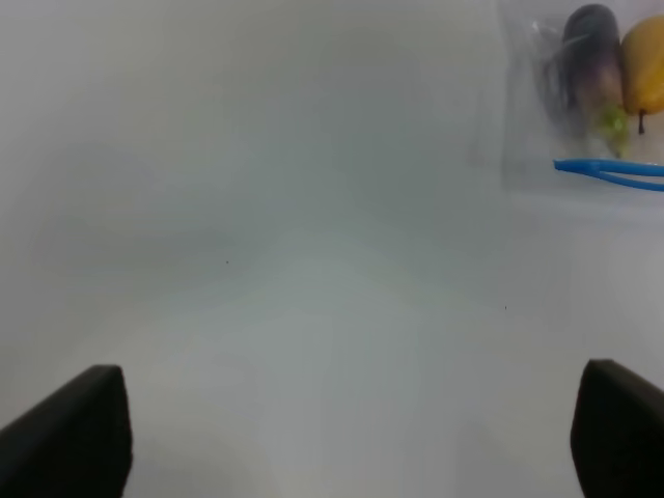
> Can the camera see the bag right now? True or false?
true
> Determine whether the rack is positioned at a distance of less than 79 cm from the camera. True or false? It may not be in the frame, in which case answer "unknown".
unknown
